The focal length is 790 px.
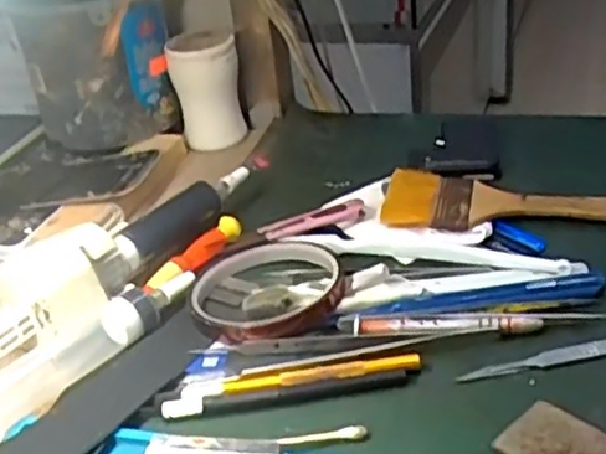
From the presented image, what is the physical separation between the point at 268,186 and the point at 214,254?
0.328ft

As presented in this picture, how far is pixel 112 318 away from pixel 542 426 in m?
0.225

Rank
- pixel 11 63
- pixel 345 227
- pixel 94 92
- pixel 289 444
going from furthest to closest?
pixel 11 63, pixel 94 92, pixel 345 227, pixel 289 444

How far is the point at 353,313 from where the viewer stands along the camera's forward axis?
410 millimetres

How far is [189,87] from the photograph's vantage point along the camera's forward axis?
0.602 m

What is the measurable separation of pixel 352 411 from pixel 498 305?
0.327ft

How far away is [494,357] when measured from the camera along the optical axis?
379 millimetres

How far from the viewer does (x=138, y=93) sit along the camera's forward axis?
23.31 inches

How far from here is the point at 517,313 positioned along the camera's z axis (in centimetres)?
39.9

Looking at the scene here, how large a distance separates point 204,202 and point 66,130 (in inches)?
6.64

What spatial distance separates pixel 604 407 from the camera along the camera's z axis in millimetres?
340

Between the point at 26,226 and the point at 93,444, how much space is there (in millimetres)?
223

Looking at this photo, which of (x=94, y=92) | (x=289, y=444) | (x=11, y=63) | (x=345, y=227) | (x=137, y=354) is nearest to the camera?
(x=289, y=444)

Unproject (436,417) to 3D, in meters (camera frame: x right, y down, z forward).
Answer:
(0.060, 0.085, 0.353)

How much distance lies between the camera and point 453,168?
1.745ft

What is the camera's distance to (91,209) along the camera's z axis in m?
0.529

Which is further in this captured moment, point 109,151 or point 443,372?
point 109,151

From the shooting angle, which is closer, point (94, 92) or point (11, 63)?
point (94, 92)

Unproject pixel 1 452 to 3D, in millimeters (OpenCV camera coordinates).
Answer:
(-132, 99, 346)

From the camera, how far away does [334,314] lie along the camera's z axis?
0.416 meters

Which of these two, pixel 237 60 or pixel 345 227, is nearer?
pixel 345 227

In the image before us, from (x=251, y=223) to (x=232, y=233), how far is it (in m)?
0.024

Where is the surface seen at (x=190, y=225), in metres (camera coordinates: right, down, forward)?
(-0.069, -0.001, 0.488)
